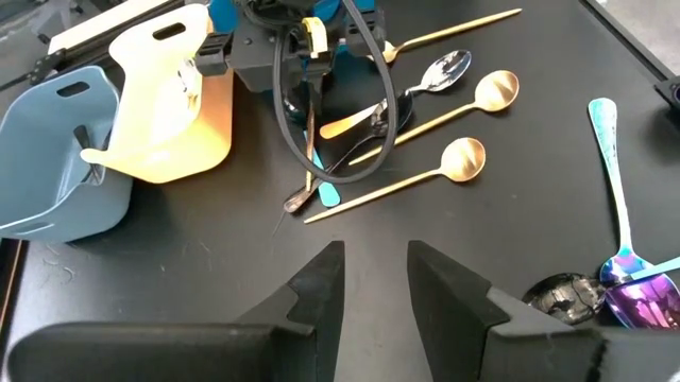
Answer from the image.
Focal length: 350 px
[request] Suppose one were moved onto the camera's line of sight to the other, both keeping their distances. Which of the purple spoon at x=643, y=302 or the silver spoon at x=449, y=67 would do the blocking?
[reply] the purple spoon
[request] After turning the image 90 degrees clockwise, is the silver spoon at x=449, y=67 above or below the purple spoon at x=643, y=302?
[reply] above
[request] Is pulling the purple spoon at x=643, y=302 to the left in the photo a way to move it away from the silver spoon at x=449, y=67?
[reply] no
